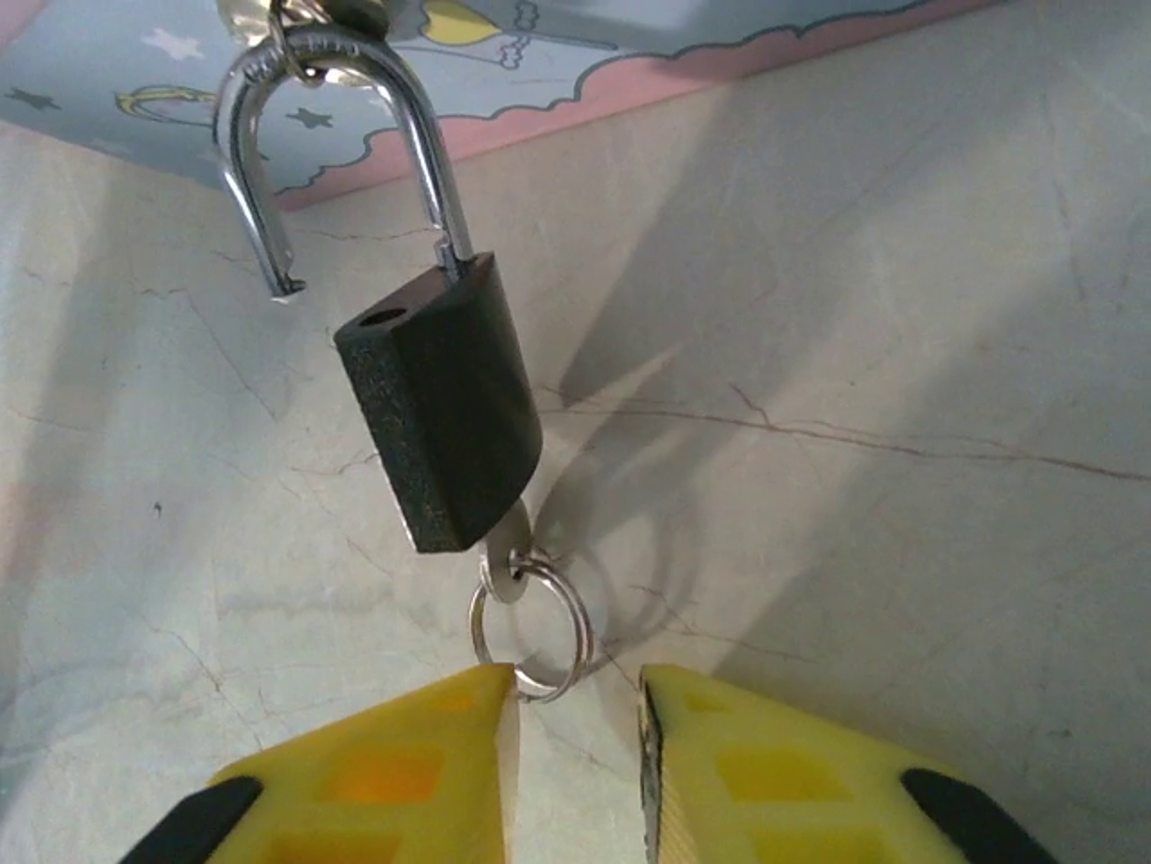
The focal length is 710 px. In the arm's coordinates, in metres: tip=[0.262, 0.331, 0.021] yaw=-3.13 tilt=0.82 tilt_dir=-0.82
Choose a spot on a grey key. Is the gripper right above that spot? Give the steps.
Grey key: pixel (509, 540)
Spot straight below the gripper: (619, 686)
Error right in the image ≈ -0.015 m
Error up in the image ≈ 0.021 m
Image right, in the arm's axes = (cos(yaw), sin(yaw)) = (cos(-3.13), sin(-3.13)) = (-1.000, -0.012)
Image up, in the arm's axes = (-sin(yaw), cos(yaw)) = (0.012, -1.000)
Move = error right × image right + error up × image up = -0.015 × (-1.000, -0.012) + 0.021 × (0.012, -1.000) = (0.015, -0.021) m
New position = tip + move = (0.262, 0.331) + (0.015, -0.021) = (0.277, 0.310) m
Length of the move = √(0.015² + (-0.021)²) = 0.026 m
Lined up (within 0.02 m)? 0.026 ≥ 0.02, so no
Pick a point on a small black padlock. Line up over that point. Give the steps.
Small black padlock: pixel (441, 404)
Spot straight below the gripper: (619, 686)
Error right in the image ≈ -0.001 m
Error up in the image ≈ 0.037 m
Image right, in the arm's axes = (cos(yaw), sin(yaw)) = (cos(-3.13), sin(-3.13)) = (-1.000, -0.012)
Image up, in the arm's axes = (-sin(yaw), cos(yaw)) = (0.012, -1.000)
Move = error right × image right + error up × image up = -0.001 × (-1.000, -0.012) + 0.037 × (0.012, -1.000) = (0.001, -0.037) m
New position = tip + move = (0.262, 0.331) + (0.001, -0.037) = (0.263, 0.294) m
Length of the move = √(0.001² + (-0.037)²) = 0.037 m
Already lined up (within 0.02 m)? 0.037 ≥ 0.02, so no
